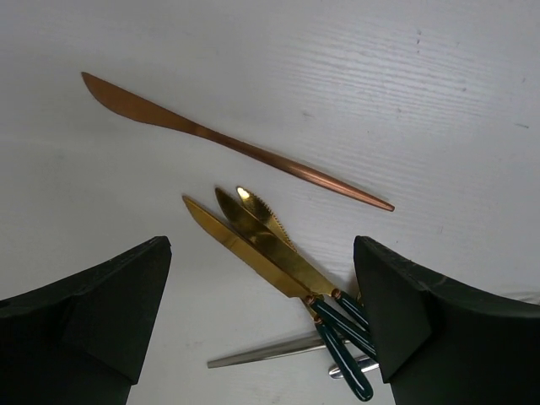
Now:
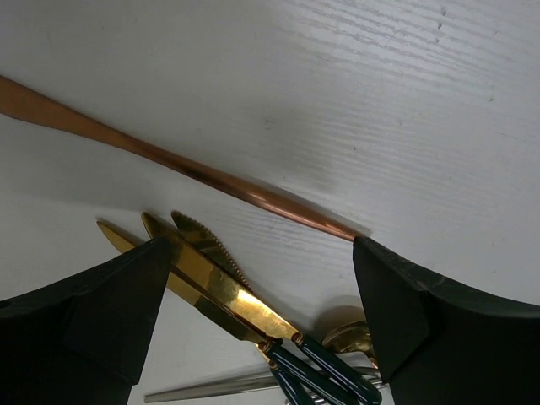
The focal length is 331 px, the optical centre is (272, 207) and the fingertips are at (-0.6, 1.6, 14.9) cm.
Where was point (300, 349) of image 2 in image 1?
[339, 304]
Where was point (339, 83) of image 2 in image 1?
[353, 85]
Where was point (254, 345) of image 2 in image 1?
[300, 302]
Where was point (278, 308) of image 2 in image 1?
[319, 267]
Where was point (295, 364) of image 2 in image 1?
[337, 317]
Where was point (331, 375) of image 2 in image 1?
[367, 327]
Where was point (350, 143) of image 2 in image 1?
[365, 127]
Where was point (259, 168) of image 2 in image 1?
[301, 150]
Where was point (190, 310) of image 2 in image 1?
[248, 272]
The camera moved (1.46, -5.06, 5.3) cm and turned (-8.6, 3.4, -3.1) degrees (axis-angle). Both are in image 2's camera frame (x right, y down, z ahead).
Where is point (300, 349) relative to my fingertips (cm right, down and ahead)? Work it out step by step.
Same point in image 1: (339, 304)
Lens distortion: small
With the camera's turn undone = (339, 304) rotated by (8.6, -3.4, 3.1) degrees = (313, 254)
Shift in y = 254 - 349 = -95 px
Pixels from centre = 254 - 207 = 47 px
Depth = (focal length * move down - pixels from centre * move ahead) / shift = (331 * (-5.06) - 47 * 5.3) / (-95) = (-1674.86 - 249.1) / (-95) = -1923.96 / (-95) = 20.3 cm
Right of the camera = (x - centre x) * depth / focal length = (300 - 272) * 20.3 / 331 = 1.7 cm
Down from the camera = (y - centre y) * depth / focal length = (349 - 207) * 20.3 / 331 = 8.7 cm
From the fingertips = (right, down, depth) - fingertips = (1.7, 8.7, 20.3) - (-0.6, 1.6, 14.9) = (2.3, 7.1, 5.4) cm
If I closed now, would that point be between the fingertips? no
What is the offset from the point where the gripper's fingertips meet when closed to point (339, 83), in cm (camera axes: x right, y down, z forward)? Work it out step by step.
Same point in image 1: (353, 85)
Lens distortion: small
With the camera's turn undone = (353, 85) rotated by (8.6, -3.4, 3.1) degrees = (345, 31)
Shift in y = 31 - 83 = -52 px
Pixels from centre = 31 - 207 = -176 px
Depth = (focal length * move down - pixels from centre * move ahead) / shift = (331 * (-5.06) - (-176) * 5.3) / (-52) = (-1674.86 - (-932.8)) / (-52) = -742.06 / (-52) = 14.3 cm
Right of the camera = (x - centre x) * depth / focal length = (339 - 272) * 14.3 / 331 = 2.9 cm
Down from the camera = (y - centre y) * depth / focal length = (83 - 207) * 14.3 / 331 = -5.4 cm
From the fingertips = (right, down, depth) - fingertips = (2.9, -5.4, 14.3) - (-0.6, 1.6, 14.9) = (3.5, -7.0, -0.6) cm
If I closed now, would that point be between the fingertips? no
